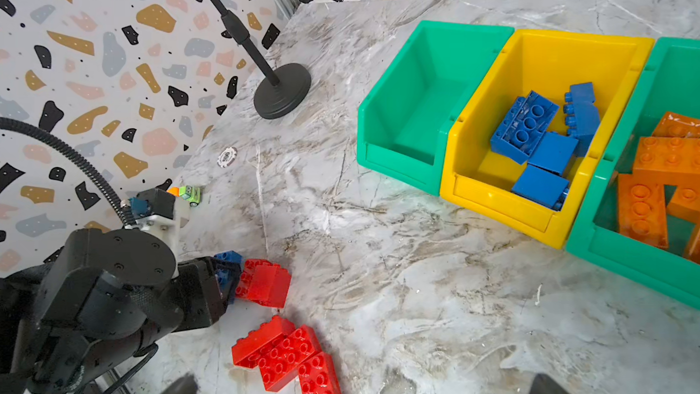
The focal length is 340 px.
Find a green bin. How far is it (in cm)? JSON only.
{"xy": [698, 78], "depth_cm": 27.8}
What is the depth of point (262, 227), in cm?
47.8
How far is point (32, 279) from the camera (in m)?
0.270
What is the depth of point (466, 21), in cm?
50.7
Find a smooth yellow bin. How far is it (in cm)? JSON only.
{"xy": [545, 61], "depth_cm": 34.9}
